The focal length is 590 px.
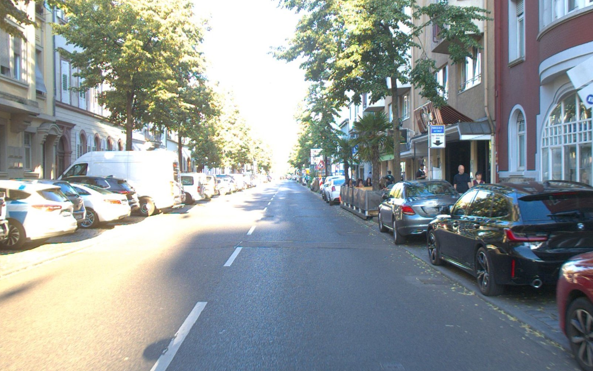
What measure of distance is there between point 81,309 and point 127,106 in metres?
21.4

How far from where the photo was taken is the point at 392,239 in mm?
15477

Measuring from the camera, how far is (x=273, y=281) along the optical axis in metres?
9.09

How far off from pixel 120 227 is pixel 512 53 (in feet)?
46.8

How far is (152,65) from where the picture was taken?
1026 inches

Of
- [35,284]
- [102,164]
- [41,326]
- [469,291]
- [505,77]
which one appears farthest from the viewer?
[102,164]

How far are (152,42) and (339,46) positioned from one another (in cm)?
1017

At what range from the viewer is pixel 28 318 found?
22.5 feet

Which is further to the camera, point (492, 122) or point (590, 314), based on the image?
point (492, 122)

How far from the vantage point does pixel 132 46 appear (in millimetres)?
23985

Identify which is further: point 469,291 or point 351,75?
point 351,75

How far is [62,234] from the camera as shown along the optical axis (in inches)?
541

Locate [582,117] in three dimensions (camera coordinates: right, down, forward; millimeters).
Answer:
(8638, -1971, 17893)

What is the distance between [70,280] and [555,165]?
13684 mm

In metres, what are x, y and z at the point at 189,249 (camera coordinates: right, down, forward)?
(-2.38, 1.36, 13.27)

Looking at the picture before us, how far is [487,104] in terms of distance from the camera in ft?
72.9

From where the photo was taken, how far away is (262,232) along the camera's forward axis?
17597 millimetres

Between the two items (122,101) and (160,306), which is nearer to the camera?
(160,306)

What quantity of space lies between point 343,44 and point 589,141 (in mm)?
8001

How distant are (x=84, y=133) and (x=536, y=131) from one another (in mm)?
26600

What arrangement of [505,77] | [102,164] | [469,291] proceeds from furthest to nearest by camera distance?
1. [102,164]
2. [505,77]
3. [469,291]

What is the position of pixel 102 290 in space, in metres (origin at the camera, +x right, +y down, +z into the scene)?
(-2.76, 1.42, 8.52)

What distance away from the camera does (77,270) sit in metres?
10.7
